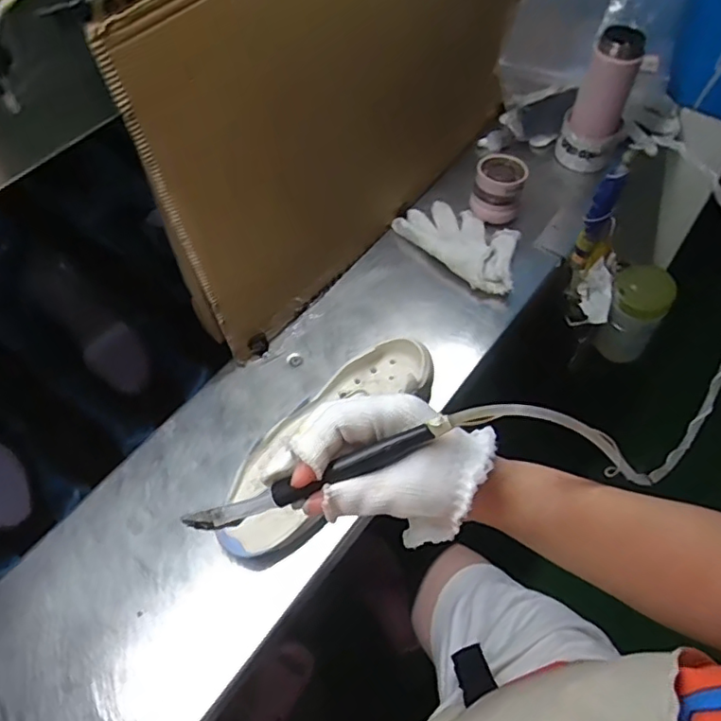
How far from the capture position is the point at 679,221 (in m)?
1.09

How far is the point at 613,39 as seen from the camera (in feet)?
2.53

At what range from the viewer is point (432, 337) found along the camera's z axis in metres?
0.74

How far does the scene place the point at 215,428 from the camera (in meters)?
0.64

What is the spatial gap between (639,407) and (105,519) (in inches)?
31.47

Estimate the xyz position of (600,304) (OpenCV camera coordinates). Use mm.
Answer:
(336, -79, 809)

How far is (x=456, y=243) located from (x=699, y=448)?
1249 millimetres

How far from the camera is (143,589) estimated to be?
0.55 m

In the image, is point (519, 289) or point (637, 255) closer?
point (519, 289)

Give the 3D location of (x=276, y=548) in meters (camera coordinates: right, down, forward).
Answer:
(-0.079, 0.177, 0.549)

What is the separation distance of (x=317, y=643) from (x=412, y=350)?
784mm

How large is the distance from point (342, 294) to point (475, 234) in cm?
20.5

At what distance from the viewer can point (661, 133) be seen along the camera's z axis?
96.4 centimetres

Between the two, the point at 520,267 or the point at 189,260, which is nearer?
the point at 189,260

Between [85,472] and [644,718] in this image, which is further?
[85,472]

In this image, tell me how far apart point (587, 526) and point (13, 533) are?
593 mm

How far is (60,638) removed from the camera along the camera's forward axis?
529 millimetres

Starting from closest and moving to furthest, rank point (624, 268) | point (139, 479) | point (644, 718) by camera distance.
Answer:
point (644, 718), point (139, 479), point (624, 268)

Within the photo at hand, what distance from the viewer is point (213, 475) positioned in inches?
24.21

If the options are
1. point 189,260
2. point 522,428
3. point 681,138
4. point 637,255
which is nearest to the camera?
point 189,260

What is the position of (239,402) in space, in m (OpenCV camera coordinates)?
(-0.139, 0.048, 0.671)

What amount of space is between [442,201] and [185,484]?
52.6cm

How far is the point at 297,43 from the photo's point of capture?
0.69m
